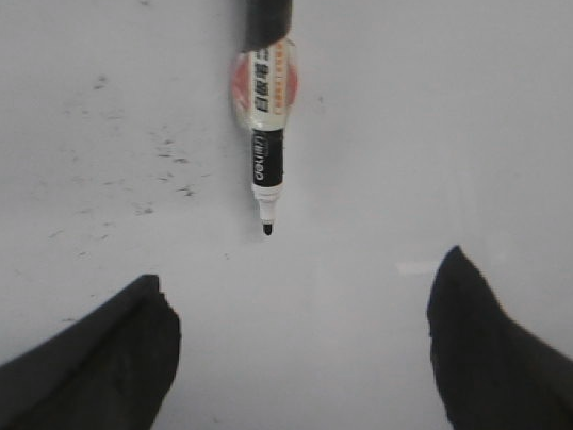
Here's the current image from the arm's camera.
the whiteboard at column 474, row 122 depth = 26.6 centimeters
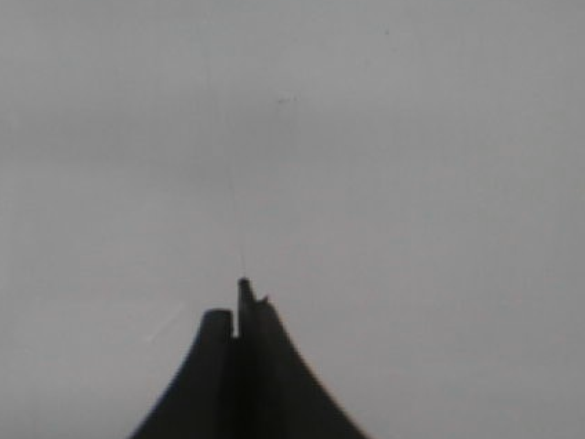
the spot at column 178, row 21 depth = 28.8 centimeters
